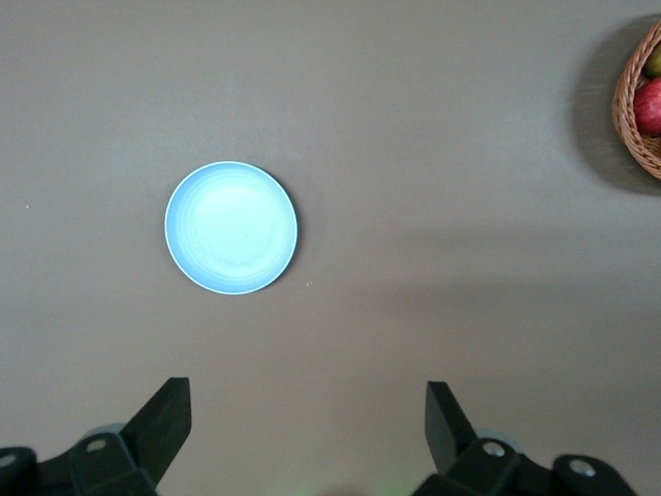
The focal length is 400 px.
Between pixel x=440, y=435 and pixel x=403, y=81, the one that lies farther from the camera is pixel x=403, y=81.
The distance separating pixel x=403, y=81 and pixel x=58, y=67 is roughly 509 mm.
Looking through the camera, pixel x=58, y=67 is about 587 mm away.
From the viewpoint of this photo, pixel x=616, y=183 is 600 mm away.
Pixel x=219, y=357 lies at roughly 654 mm from the camera.
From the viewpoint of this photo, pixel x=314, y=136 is 597 mm away.
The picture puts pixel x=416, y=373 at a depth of 653 mm.
